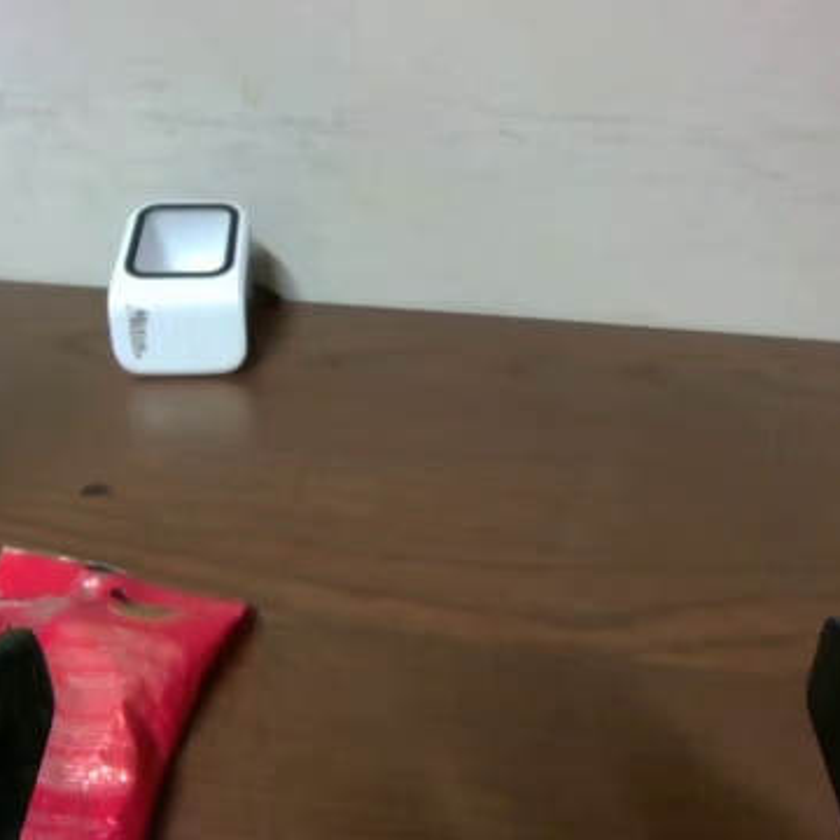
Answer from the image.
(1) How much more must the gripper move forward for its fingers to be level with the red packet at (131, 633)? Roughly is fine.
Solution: Still 0.14 meters.
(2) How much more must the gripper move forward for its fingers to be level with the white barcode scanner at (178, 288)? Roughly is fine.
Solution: Still 0.40 meters.
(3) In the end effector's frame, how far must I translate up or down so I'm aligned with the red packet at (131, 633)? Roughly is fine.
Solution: The TCP, moving up or down in the tool frame to center on the red packet at (131, 633), needs to go 0.11 meters down.
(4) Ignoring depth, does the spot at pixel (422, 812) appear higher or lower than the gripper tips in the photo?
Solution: The spot at pixel (422, 812) is lower in the photo.
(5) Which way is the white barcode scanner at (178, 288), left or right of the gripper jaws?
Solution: From what I can see, left.
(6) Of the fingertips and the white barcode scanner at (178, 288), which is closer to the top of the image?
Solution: The white barcode scanner at (178, 288) is nearer the top of the image than the fingertips.
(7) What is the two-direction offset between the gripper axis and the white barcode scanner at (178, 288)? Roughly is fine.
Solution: The gripper should go 0.15 meters left and 0.05 meters down.
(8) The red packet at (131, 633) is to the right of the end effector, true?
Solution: No
